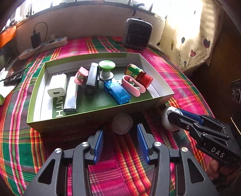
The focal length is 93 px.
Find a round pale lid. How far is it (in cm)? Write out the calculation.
Pixel: (122, 123)
Endpoints: (114, 132), (128, 115)
Size in pixels = √((128 - 114)² + (132 - 115)²) = 22 px
Actual size ≈ 3.1 cm
Distance = focal length · actual size / size in pixels = 93 · 3.1 / 22 = 13.1 cm
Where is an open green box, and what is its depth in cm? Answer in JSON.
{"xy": [93, 120], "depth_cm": 12.0}
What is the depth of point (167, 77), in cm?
25.6
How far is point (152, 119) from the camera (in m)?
0.15
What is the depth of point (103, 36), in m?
0.40
